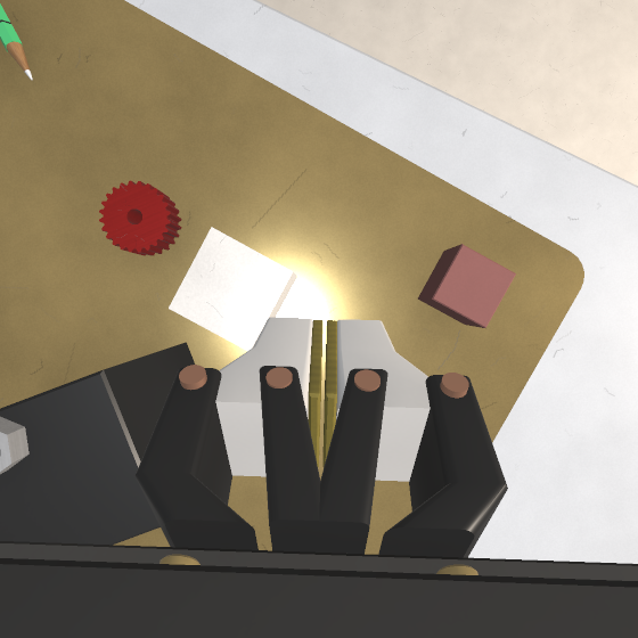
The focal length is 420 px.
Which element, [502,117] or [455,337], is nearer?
[455,337]

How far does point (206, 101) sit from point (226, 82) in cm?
1.2

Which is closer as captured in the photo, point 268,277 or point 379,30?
point 268,277

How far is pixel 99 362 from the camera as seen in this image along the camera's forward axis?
0.18 meters

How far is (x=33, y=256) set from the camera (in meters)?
0.18

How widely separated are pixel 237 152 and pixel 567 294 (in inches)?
6.18

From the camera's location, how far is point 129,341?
185 millimetres

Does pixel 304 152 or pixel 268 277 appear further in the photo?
pixel 304 152

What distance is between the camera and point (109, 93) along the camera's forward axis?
0.590ft

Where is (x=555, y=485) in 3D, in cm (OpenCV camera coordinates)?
(10.7, 7.6, 19.1)

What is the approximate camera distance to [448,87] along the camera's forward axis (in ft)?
2.68

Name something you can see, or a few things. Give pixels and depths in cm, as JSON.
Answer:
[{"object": "gear", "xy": [128, 214], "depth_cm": 16.9}, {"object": "box", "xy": [88, 455], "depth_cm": 11.3}, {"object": "block", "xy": [232, 289], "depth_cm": 15.1}]

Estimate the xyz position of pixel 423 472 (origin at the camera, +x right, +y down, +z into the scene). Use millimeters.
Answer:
(19, 27, 75)

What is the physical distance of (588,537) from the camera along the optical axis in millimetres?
192

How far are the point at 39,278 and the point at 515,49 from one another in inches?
37.39

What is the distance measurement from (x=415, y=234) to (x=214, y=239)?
8.6 cm

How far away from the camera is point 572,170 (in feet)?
0.60

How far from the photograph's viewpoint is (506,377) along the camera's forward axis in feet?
0.61
